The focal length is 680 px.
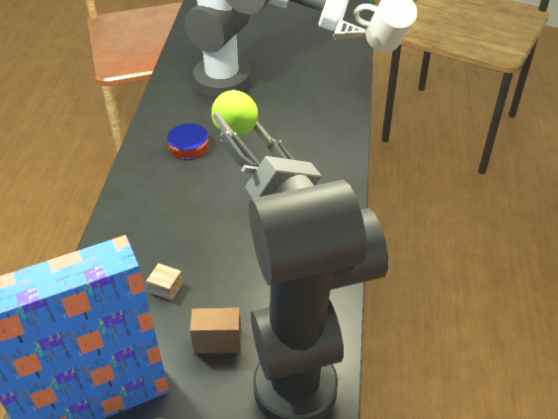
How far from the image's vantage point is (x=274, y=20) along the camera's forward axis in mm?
1807

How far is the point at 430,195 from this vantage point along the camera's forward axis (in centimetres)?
242.3

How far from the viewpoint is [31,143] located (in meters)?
2.649

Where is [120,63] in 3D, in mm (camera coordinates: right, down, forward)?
(-511, -471, 2208)

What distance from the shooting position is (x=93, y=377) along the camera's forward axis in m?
0.932

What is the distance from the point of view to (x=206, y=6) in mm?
1435

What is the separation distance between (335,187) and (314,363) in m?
0.287

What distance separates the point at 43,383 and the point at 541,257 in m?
1.756

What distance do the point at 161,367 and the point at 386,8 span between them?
75.4 centimetres

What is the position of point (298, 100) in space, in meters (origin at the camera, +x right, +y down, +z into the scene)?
(0.045, -0.248, 1.557)

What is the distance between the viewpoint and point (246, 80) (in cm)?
156.9

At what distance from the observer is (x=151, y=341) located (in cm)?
93.5

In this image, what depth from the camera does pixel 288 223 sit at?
0.697m

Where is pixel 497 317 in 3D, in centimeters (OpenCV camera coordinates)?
(65.1, 32.3, 205.1)

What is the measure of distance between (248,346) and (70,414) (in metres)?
0.288

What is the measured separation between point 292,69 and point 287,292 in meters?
0.963

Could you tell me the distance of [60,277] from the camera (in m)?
0.816
